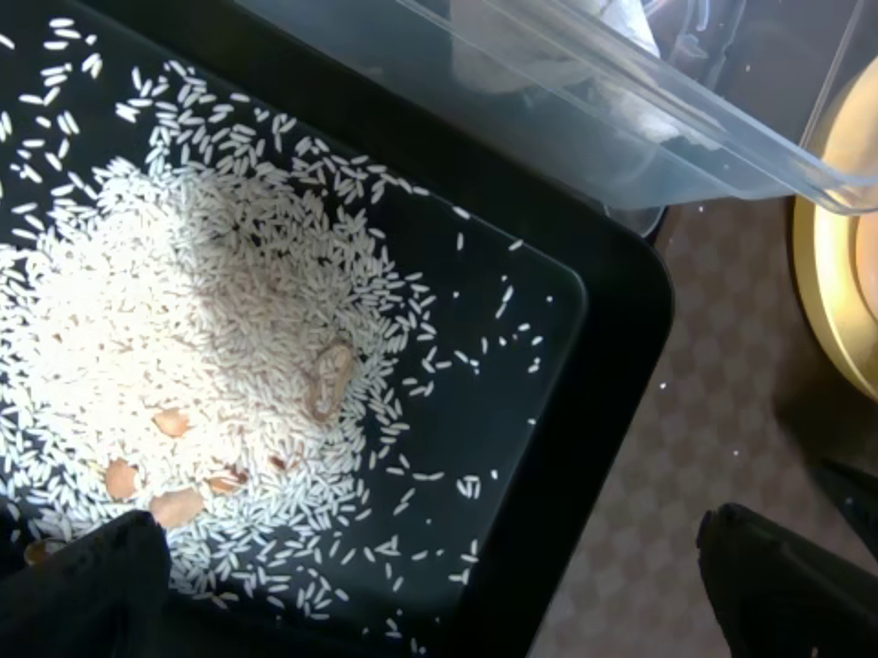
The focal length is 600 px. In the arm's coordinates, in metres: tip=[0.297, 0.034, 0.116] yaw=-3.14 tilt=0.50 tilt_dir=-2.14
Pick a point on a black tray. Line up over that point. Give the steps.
Black tray: at (202, 30)
Where the gripper would land: (328, 410)
Error right in the image ≈ -0.041 m
Error up in the image ≈ 0.121 m
Image right, in the arm's axes = (cos(yaw), sin(yaw)) = (cos(-3.14), sin(-3.14)) = (-1.000, -0.002)
Image up, in the arm's axes = (-sin(yaw), cos(yaw)) = (0.002, -1.000)
Move = error right · image right + error up · image up = -0.041 · (-1.000, -0.002) + 0.121 · (0.002, -1.000) = (0.041, -0.121) m
New position = tip + move = (0.297, 0.034) + (0.041, -0.121) = (0.338, -0.087) m
Length of the move = √(0.041² + (-0.121)²) = 0.128 m
Lined up before the move (within 0.02 m)? 0.128 ≥ 0.02, so no
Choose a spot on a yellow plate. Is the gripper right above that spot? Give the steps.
Yellow plate: at (877, 362)
Where the gripper would land: (328, 410)
Error right in the image ≈ 0.250 m
Error up in the image ≈ 0.014 m
Image right, in the arm's axes = (cos(yaw), sin(yaw)) = (cos(-3.14), sin(-3.14)) = (-1.000, -0.002)
Image up, in the arm's axes = (-sin(yaw), cos(yaw)) = (0.002, -1.000)
Move = error right · image right + error up · image up = 0.250 · (-1.000, -0.002) + 0.014 · (0.002, -1.000) = (-0.250, -0.015) m
New position = tip + move = (0.297, 0.034) + (-0.250, -0.015) = (0.047, 0.019) m
Length of the move = √((-0.250)² + (-0.015)²) = 0.250 m
Lined up (within 0.02 m)? 0.250 ≥ 0.02, so no
